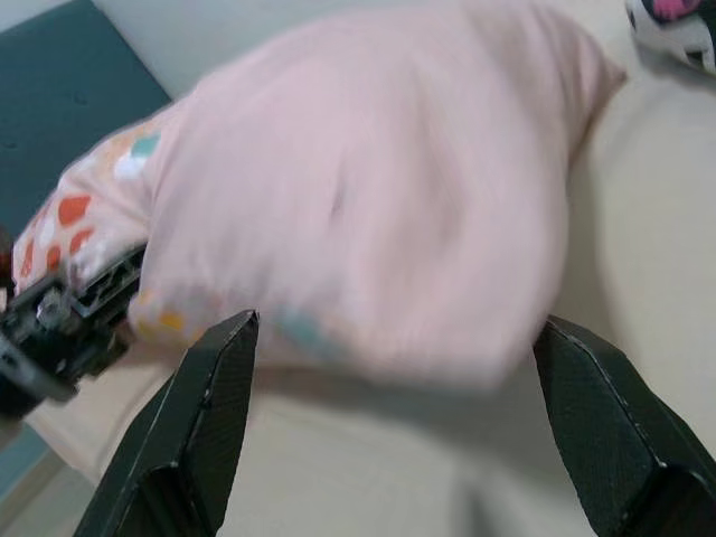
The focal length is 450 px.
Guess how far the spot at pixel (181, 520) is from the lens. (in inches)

2.7 in.

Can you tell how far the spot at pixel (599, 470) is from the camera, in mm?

78 mm.

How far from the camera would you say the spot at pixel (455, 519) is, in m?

0.180 m.

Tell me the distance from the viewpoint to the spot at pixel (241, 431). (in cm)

8.9 cm.

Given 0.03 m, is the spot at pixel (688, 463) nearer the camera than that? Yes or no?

No.

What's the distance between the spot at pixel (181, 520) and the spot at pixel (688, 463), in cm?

7.5 cm.

